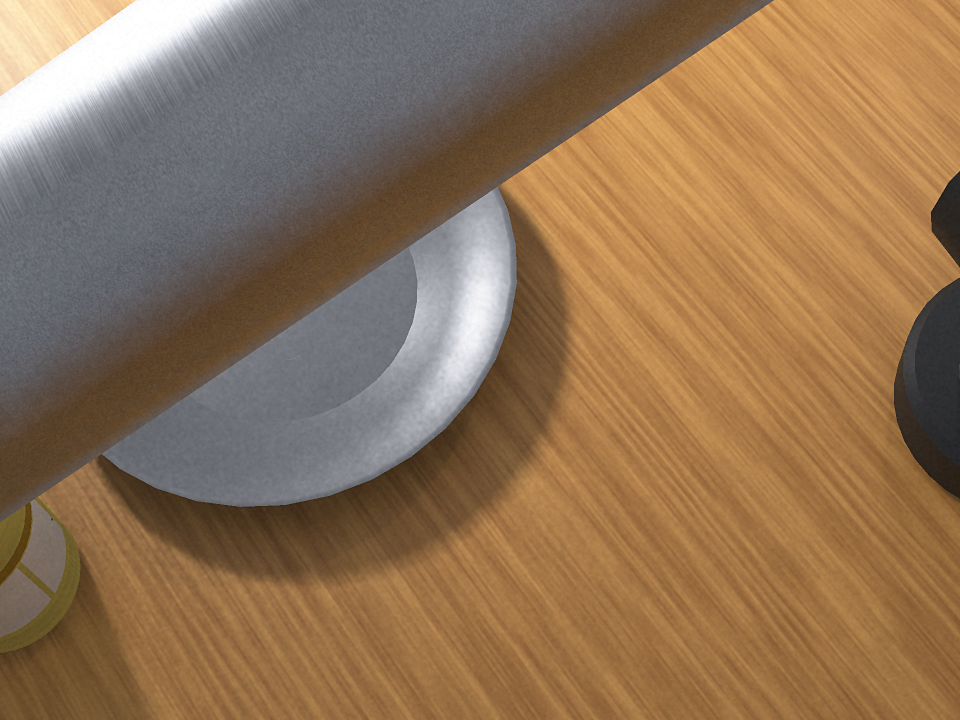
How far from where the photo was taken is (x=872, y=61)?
29.77 inches

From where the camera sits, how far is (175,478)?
675mm

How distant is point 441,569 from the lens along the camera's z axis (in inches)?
26.40

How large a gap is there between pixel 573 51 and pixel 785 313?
0.471 m

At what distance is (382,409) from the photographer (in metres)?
0.693

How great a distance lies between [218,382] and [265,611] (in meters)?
0.105

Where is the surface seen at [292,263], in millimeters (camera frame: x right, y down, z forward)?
(-30, -15, 259)

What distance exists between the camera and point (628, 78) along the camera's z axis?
0.859 ft

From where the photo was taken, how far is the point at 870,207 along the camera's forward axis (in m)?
0.724

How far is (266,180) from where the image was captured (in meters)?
0.249

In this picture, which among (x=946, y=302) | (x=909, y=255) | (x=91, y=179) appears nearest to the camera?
(x=91, y=179)

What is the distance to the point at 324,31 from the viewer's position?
0.245 meters

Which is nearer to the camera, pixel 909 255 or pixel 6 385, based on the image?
pixel 6 385

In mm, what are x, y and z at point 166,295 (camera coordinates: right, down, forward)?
(-49, -10, 255)

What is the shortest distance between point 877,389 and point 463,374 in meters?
0.174

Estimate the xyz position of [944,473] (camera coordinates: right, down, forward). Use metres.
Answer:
(0.185, 0.045, 0.652)

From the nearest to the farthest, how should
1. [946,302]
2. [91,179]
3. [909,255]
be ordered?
[91,179] < [946,302] < [909,255]

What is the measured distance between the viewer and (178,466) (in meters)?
0.680

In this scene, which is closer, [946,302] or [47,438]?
[47,438]

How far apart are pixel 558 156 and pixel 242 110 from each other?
511 millimetres

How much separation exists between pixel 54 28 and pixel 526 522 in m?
0.349

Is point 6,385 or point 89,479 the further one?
point 89,479

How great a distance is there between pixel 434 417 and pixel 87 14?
292mm
